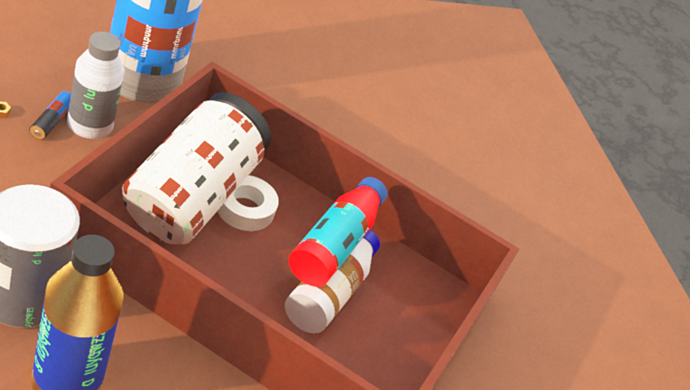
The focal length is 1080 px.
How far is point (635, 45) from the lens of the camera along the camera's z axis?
2.86 meters

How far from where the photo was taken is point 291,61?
1316mm

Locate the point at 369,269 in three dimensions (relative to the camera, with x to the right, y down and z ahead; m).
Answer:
(0.025, 0.076, 1.104)

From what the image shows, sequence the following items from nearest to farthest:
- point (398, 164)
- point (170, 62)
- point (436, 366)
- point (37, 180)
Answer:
1. point (436, 366)
2. point (37, 180)
3. point (170, 62)
4. point (398, 164)

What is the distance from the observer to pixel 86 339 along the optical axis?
827 millimetres

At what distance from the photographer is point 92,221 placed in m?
0.96

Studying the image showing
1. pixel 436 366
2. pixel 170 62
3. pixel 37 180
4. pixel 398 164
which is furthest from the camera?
pixel 398 164

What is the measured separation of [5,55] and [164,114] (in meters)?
0.22

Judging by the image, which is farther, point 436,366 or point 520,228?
point 520,228

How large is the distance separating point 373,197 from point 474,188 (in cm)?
22.9

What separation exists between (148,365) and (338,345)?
0.18 meters

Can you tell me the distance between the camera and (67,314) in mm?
809

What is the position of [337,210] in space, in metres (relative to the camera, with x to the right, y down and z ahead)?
(-0.007, 0.014, 1.024)

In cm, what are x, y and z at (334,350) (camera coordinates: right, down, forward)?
(-1.0, 14.7, 101.6)

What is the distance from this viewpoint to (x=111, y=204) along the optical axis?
3.483ft

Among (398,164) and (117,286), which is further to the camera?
(398,164)

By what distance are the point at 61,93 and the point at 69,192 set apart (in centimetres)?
20.8

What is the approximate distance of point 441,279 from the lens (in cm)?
112.4

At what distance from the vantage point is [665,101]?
270.5 centimetres

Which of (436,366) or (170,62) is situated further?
(170,62)

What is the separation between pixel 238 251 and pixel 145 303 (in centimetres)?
12.0

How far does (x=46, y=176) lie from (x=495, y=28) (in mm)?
707

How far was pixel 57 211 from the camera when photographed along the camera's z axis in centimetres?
89.3
